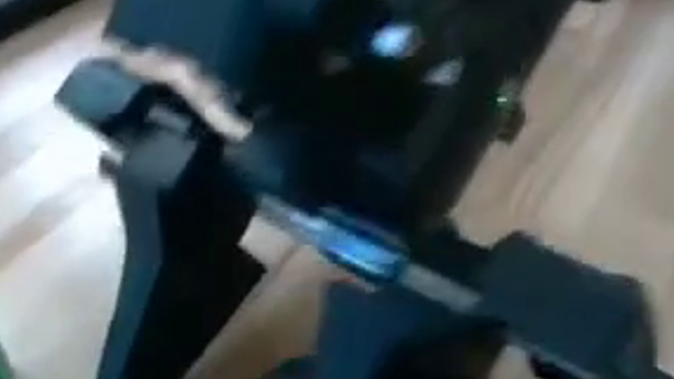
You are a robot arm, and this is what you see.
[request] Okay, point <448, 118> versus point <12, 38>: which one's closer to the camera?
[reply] Between point <448, 118> and point <12, 38>, the lens is nearest to point <448, 118>.
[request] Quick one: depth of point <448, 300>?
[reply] The estimated depth of point <448, 300> from the camera is 16 cm.
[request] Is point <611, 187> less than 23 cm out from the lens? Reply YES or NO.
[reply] NO
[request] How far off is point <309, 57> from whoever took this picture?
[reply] From the look of it, point <309, 57> is 14 cm from the camera.
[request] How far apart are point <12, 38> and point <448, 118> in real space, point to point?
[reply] The 3D distance between point <12, 38> and point <448, 118> comes to 32 cm.
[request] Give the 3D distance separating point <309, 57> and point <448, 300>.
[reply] The straight-line distance between point <309, 57> and point <448, 300> is 6 cm.
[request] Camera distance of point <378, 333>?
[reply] The depth of point <378, 333> is 16 cm.
